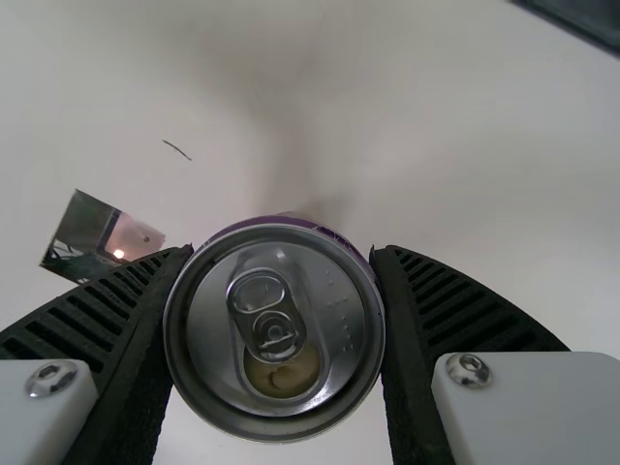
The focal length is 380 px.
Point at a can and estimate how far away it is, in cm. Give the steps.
Pixel: (274, 325)
Opposite edges: (246, 220), (301, 439)
Size in pixels = sqrt((301 - 246)^2 + (439 - 220)^2) = 226 px
Physical size: about 5.6 cm
Depth = focal length * physical size / size in pixels = 380 * 5.6 / 226 = 9.4 cm
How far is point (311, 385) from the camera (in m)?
0.094
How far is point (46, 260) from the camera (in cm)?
25.8
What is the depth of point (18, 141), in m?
0.254
